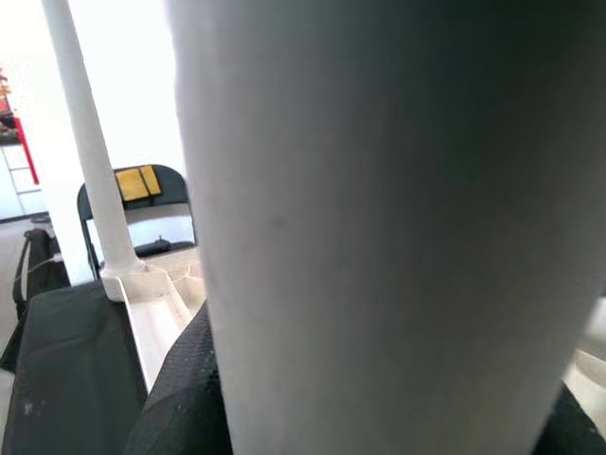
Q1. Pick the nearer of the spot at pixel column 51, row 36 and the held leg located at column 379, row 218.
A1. held leg located at column 379, row 218

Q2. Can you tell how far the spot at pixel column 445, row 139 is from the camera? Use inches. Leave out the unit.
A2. 1.6

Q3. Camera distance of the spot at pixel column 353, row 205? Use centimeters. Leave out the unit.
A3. 4.3

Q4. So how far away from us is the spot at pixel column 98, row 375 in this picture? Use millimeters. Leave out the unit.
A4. 356

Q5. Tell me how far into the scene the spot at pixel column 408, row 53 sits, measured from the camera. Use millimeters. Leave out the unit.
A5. 37

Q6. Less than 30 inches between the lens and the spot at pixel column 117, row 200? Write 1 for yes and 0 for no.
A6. 1

